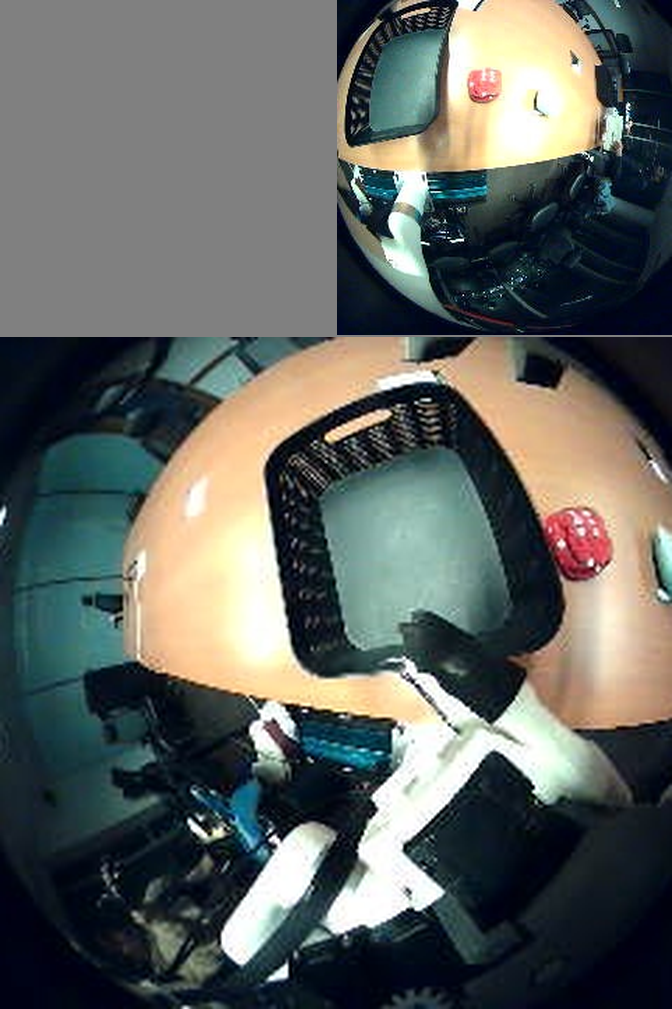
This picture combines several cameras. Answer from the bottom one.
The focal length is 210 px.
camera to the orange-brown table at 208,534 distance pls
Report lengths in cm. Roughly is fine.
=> 53 cm
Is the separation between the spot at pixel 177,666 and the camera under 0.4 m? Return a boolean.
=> false
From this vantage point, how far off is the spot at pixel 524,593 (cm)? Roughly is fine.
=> 18 cm
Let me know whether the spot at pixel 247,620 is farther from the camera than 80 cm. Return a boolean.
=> false
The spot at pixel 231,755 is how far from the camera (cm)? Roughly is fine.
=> 232 cm
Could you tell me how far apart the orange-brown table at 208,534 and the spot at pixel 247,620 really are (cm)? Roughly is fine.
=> 36 cm
